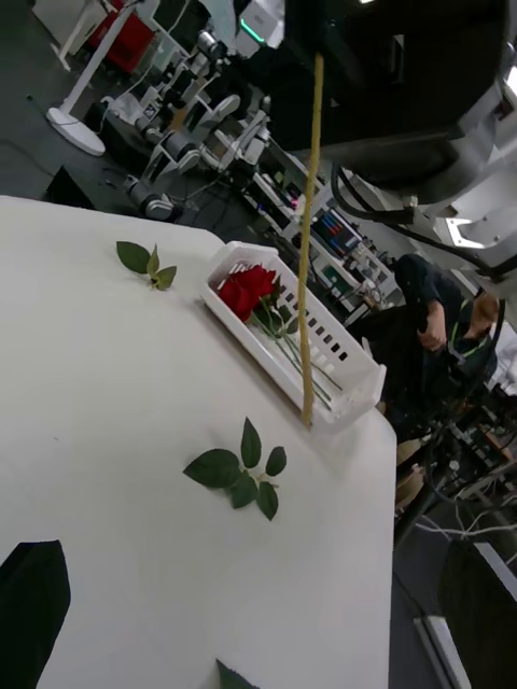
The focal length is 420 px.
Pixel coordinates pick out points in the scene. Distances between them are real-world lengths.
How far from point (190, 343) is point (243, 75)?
6.498 ft

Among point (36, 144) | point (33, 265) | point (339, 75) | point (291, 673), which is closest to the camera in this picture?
point (339, 75)

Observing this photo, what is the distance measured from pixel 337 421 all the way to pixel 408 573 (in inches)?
76.00

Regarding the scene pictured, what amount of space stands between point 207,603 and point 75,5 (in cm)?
616.7

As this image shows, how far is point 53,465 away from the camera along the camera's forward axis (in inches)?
13.14

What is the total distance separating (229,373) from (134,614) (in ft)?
1.287

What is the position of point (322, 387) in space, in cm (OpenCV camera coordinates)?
(13.8, 8.8, 87.9)

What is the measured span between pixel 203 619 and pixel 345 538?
28.4 centimetres

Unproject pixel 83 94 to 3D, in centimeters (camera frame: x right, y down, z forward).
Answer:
(-161.4, -234.7, 390.6)

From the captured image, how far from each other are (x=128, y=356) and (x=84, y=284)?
0.397 feet

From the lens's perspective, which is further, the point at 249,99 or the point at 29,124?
the point at 29,124

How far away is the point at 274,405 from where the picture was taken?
0.687 meters

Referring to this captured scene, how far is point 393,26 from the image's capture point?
19.1 centimetres

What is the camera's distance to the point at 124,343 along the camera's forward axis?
514mm

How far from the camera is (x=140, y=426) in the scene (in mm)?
434

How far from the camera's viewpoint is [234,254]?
2.445ft

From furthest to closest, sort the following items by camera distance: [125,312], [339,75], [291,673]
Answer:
1. [125,312]
2. [291,673]
3. [339,75]

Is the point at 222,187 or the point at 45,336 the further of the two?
the point at 222,187

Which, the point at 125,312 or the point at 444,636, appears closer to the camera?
the point at 125,312

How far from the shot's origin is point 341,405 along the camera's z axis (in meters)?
0.848

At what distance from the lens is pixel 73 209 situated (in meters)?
0.665

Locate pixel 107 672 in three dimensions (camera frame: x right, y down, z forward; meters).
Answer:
(-0.093, 0.205, 0.261)

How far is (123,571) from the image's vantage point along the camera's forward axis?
1.029ft
